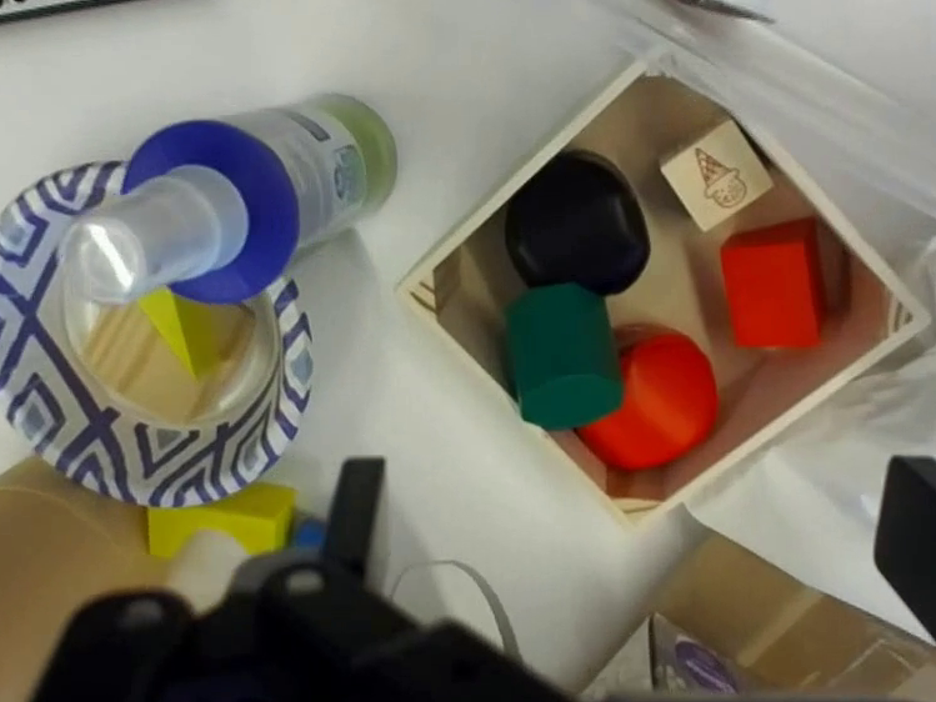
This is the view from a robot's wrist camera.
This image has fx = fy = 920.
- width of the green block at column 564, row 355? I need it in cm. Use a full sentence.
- The real-world width of the green block at column 564, row 355 is close to 4.0 cm.
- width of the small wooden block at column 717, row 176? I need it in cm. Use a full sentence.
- The real-world width of the small wooden block at column 717, row 176 is close to 3.2 cm.
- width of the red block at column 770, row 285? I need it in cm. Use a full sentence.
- The real-world width of the red block at column 770, row 285 is close to 3.6 cm.
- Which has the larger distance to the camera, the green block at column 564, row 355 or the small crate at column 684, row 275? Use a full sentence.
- Out of the green block at column 564, row 355 and the small crate at column 684, row 275, the one further from the camera is the small crate.
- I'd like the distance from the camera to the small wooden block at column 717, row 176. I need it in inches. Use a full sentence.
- The camera sees the small wooden block at column 717, row 176 at a depth of 13.3 in.
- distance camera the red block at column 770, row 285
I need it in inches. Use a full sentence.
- The distance between the lens and the red block at column 770, row 285 is 13.7 in.
